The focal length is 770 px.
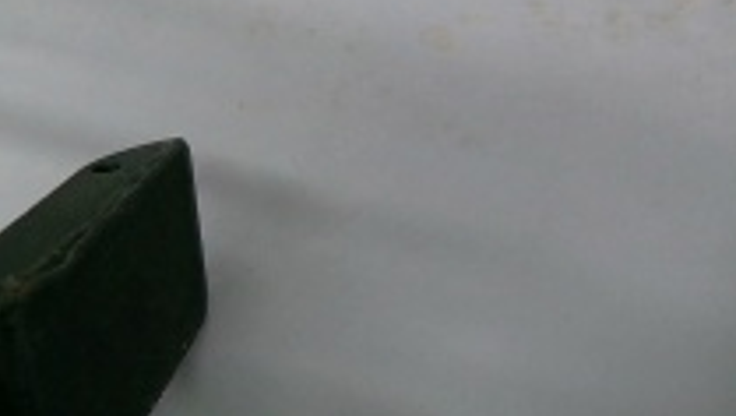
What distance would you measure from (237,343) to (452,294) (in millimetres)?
28

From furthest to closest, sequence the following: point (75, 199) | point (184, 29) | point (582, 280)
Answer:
point (184, 29) > point (582, 280) > point (75, 199)

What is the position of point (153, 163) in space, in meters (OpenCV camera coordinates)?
(-0.022, -0.005, 0.084)

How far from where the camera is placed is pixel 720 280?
98 mm

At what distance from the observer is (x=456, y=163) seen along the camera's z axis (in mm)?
109

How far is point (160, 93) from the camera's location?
0.12 metres

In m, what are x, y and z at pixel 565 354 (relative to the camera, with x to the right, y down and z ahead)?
(0.025, 0.019, 0.097)

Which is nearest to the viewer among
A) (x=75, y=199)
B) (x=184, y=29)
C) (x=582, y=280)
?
(x=75, y=199)

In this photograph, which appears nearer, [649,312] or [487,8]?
[649,312]

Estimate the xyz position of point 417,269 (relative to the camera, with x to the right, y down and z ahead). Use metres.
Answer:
(0.007, 0.008, 0.103)

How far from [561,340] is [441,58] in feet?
0.15

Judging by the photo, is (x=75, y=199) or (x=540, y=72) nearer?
(x=75, y=199)

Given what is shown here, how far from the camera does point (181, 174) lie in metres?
0.09

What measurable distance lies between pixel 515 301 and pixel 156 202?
47 millimetres

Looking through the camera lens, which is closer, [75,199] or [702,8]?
[75,199]

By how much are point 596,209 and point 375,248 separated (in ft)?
0.10

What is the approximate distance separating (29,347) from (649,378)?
7.0 cm

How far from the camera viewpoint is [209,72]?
118 millimetres

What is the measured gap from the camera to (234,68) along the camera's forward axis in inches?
4.65

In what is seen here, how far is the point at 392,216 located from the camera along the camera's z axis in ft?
0.35

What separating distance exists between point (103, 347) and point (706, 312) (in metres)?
0.07

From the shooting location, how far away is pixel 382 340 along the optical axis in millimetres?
100

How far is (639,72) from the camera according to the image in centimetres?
11.1
